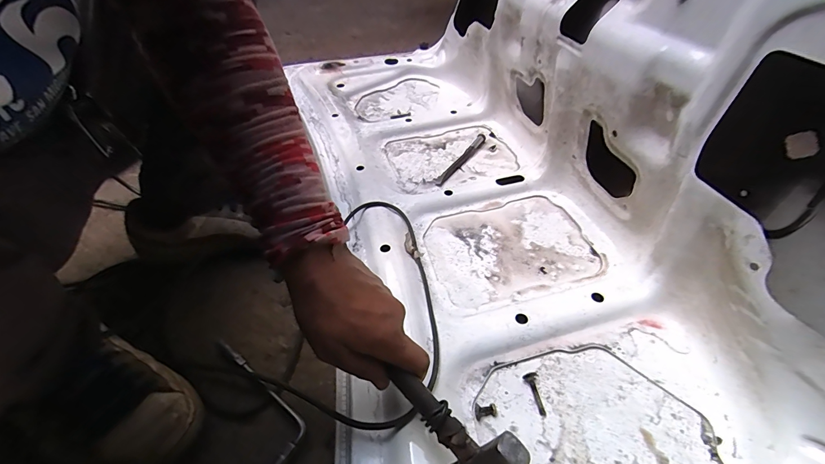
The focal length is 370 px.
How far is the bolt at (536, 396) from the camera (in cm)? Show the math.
Endpoints: (526, 373), (546, 415)
Actual span: about 4.8 cm
Span in pixels = sqrt((546 - 526)^2 + (415 - 373)^2) = 47 px
Depth = focal length * actual span / span in pixels = 370 * 4.8 / 47 = 37.8 cm
